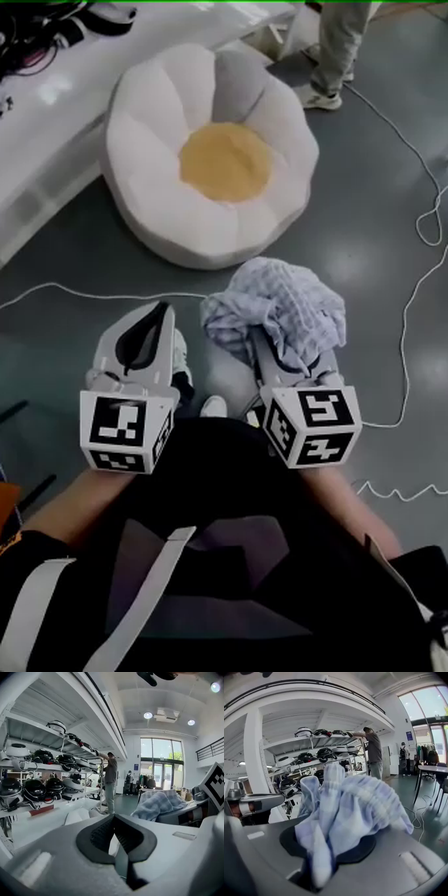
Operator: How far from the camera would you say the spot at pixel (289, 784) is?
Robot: 87.5cm
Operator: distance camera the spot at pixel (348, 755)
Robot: 111.8cm
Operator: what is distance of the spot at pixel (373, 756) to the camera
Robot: 111.1cm
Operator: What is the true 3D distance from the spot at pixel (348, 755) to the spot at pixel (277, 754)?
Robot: 144.7cm
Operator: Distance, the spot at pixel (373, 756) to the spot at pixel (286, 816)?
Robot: 184.4cm
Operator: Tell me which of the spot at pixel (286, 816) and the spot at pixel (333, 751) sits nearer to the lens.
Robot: The spot at pixel (286, 816)
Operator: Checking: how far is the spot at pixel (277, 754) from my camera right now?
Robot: 100.1cm
